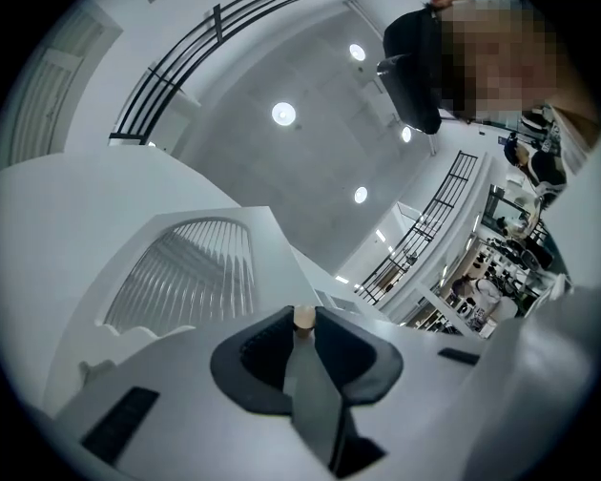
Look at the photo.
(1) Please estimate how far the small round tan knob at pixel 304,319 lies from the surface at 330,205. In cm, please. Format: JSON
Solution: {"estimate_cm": 490.3}
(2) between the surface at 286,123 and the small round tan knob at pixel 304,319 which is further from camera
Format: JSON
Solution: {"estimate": "surface at 286,123"}
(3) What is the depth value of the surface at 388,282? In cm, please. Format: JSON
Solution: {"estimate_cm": 417.4}
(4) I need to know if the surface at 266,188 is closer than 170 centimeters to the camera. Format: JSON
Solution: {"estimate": false}
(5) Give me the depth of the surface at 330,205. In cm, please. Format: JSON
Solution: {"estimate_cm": 473.8}
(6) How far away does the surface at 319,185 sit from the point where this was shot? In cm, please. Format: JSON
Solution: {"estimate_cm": 431.3}
